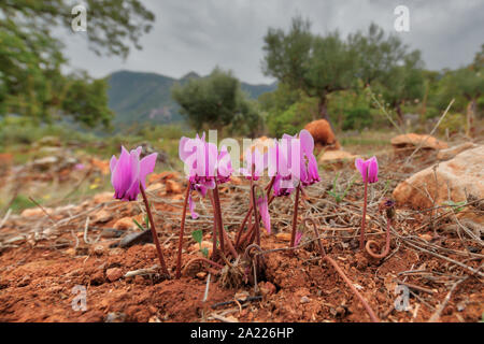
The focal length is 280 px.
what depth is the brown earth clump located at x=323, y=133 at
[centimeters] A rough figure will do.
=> Roughly 79 cm
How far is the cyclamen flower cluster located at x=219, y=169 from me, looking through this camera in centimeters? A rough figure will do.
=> Roughly 21 cm
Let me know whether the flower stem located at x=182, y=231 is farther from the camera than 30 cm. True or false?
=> False
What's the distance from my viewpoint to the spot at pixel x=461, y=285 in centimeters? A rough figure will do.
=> Roughly 21 cm
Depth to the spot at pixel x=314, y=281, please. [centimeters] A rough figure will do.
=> Roughly 23 cm
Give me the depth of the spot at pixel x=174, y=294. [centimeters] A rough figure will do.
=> Roughly 21 cm
